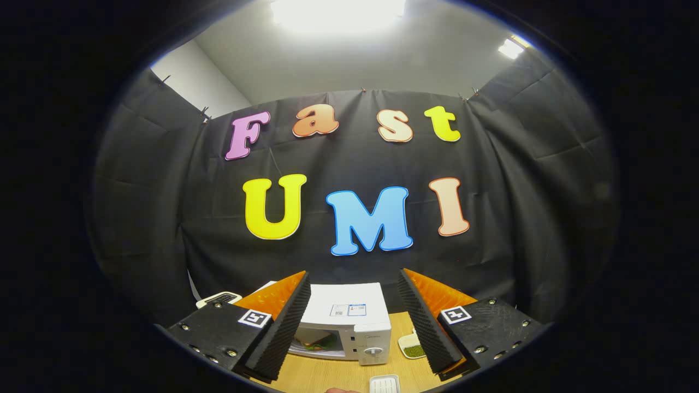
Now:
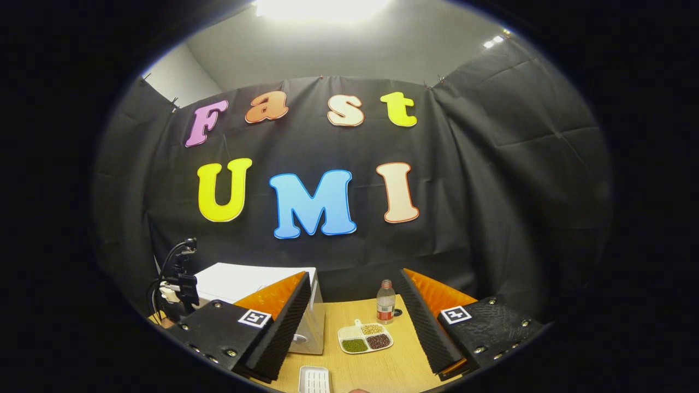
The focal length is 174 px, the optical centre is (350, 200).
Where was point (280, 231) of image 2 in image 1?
[338, 248]
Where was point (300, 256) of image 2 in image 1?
[358, 272]
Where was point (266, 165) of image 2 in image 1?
[321, 181]
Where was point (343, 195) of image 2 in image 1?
[401, 211]
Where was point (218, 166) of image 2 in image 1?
[268, 181]
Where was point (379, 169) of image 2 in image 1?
[432, 185]
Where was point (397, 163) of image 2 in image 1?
[448, 178]
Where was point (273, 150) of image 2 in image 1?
[327, 166]
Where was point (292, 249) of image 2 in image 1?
[350, 266]
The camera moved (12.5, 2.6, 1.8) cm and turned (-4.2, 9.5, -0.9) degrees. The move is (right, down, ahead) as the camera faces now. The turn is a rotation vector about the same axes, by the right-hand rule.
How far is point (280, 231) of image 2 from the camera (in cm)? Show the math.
In image 1: (338, 248)
Lens distortion: too large to triangulate
Depth by eye ≈ 67.1 cm
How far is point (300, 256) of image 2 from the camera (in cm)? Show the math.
In image 1: (358, 272)
Lens distortion: too large to triangulate
Depth by eye ≈ 67.2 cm
